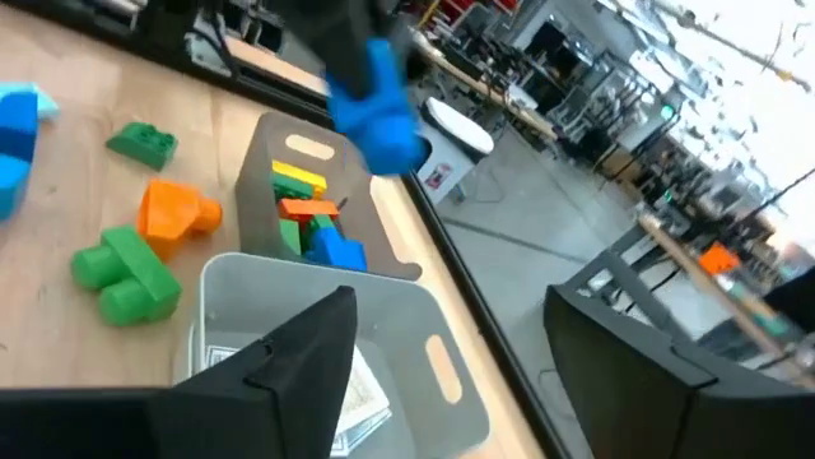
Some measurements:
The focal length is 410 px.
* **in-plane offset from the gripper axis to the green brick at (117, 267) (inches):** 7.9 left, then 2.3 down
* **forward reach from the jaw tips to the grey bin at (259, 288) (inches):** 6.2
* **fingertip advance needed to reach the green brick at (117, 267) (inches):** 5.7
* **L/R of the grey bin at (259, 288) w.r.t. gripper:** left
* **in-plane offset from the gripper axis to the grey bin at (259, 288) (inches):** 4.5 left, then 3.2 down
